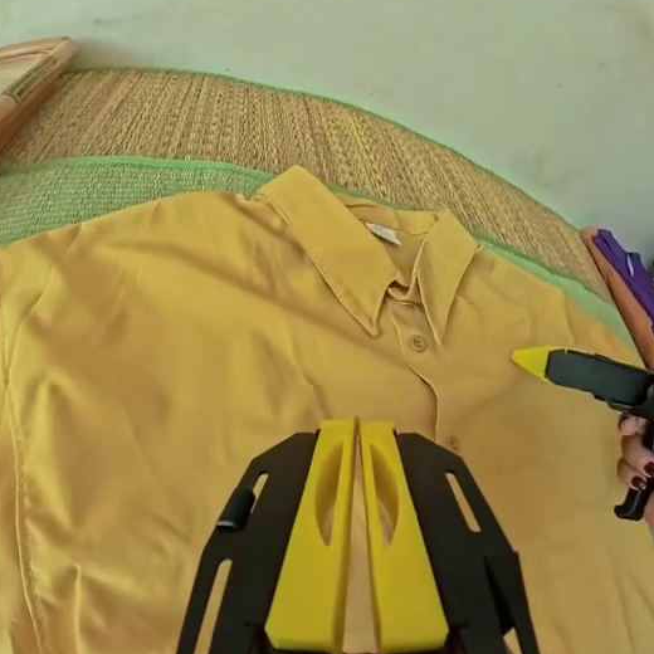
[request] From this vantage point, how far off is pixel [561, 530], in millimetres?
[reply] 276
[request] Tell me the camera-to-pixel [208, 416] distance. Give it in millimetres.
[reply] 222
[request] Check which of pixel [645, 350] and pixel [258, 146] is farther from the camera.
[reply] pixel [645, 350]
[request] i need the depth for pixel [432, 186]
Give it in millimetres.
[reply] 579
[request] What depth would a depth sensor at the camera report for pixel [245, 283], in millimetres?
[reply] 297
